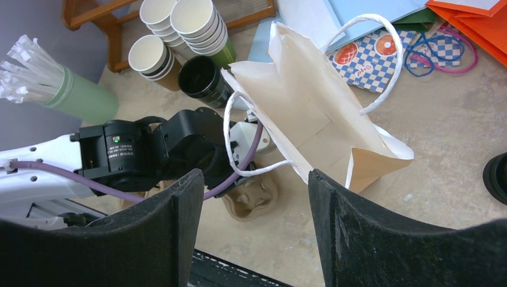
<question>how far the black cup at 210,89 from gripper fingers
No need to be exact. Don't use digits.</question>
<answer>Four hundred four millimetres</answer>
